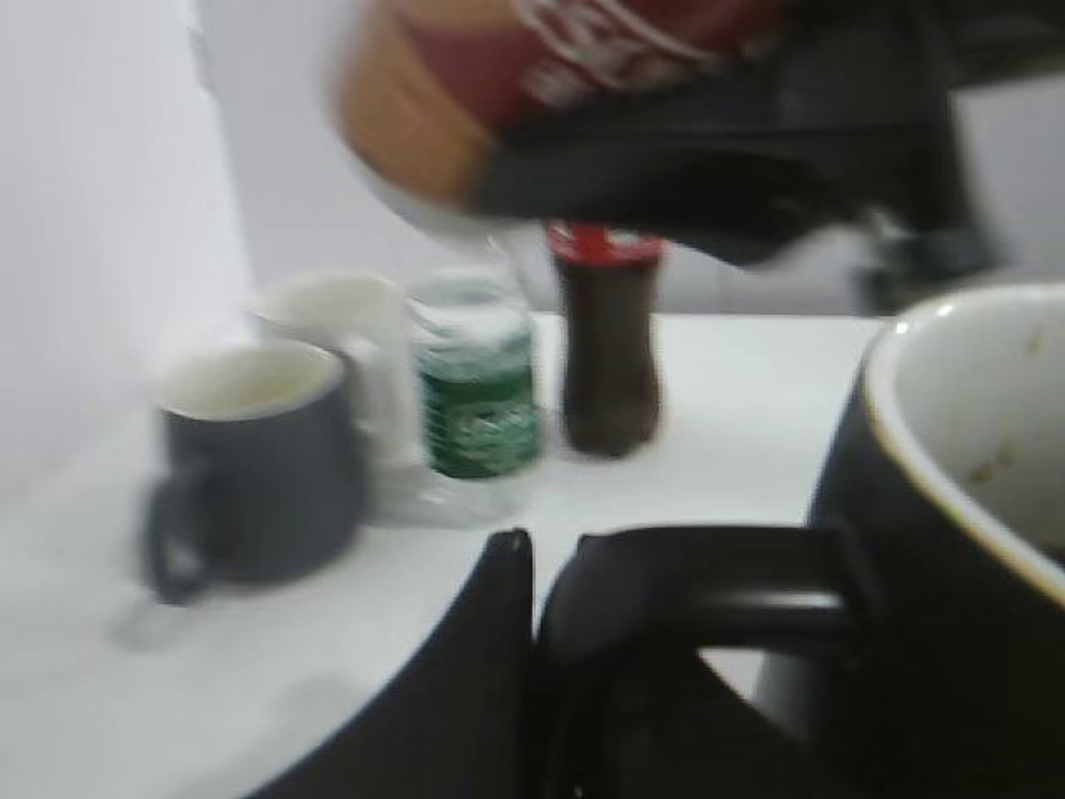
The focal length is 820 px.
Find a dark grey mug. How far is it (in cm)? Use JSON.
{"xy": [260, 500], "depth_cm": 33.9}
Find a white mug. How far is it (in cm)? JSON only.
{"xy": [341, 312], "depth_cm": 45.5}
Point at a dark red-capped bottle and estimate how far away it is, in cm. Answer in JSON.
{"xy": [604, 265], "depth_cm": 40.0}
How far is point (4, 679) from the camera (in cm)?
31.8
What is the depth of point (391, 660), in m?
0.318
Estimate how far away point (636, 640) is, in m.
0.075
